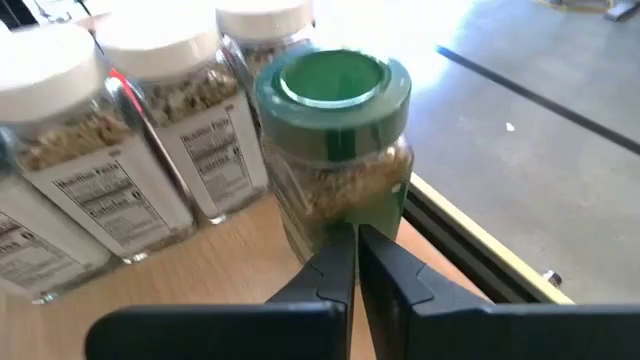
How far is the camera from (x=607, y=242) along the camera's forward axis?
107.0 centimetres

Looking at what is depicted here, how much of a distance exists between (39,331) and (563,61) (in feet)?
7.471

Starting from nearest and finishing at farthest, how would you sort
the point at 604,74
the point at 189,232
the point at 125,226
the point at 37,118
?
the point at 37,118 < the point at 125,226 < the point at 189,232 < the point at 604,74

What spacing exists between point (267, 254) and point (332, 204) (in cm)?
8.9

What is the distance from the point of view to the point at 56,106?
4.16 inches

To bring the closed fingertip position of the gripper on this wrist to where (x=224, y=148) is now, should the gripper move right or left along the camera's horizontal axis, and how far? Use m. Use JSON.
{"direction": "left", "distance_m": 0.059}

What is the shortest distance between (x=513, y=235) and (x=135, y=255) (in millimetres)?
1195

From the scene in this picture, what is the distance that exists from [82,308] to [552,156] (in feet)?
5.176

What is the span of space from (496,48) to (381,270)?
7.230 feet

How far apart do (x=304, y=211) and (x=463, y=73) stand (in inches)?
73.77

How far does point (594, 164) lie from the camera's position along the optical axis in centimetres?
128.7

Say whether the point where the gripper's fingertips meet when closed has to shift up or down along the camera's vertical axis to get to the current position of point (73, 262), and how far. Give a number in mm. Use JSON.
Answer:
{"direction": "down", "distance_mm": 20}

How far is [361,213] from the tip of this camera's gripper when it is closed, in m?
0.010

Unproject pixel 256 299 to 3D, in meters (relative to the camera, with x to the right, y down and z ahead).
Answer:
(-0.034, 0.058, 0.160)

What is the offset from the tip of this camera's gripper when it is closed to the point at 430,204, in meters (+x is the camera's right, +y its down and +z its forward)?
(0.060, -0.003, 0.110)

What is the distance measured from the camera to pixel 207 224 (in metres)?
0.185

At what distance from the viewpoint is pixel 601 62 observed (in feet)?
5.737

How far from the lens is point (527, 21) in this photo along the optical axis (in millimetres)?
2064

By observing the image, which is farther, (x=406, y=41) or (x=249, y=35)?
(x=406, y=41)

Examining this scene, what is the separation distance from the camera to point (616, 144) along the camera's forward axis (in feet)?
4.442

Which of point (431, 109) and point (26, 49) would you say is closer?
point (26, 49)

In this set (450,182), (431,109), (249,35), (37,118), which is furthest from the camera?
(431,109)

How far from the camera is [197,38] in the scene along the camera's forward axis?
0.382ft

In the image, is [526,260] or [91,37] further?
[526,260]

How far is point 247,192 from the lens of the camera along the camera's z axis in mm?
185

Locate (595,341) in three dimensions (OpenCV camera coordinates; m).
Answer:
(0.030, 0.018, 0.036)

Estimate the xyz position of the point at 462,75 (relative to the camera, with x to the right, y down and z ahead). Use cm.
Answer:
(72.6, -56.3, 171.7)
